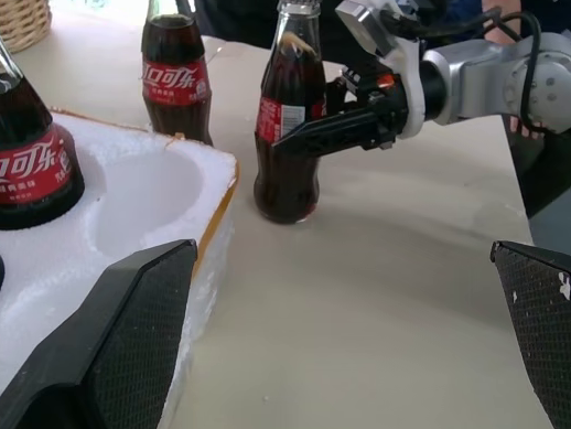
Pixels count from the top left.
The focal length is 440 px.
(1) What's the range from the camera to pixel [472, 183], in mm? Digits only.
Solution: 434
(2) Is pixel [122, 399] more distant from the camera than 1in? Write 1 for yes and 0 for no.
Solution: 1
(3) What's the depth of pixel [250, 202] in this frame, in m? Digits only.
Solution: 0.381
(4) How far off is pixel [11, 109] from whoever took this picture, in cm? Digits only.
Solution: 22.3
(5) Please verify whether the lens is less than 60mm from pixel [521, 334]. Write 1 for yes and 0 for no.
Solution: 0
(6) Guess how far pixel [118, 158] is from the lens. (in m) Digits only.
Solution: 0.265
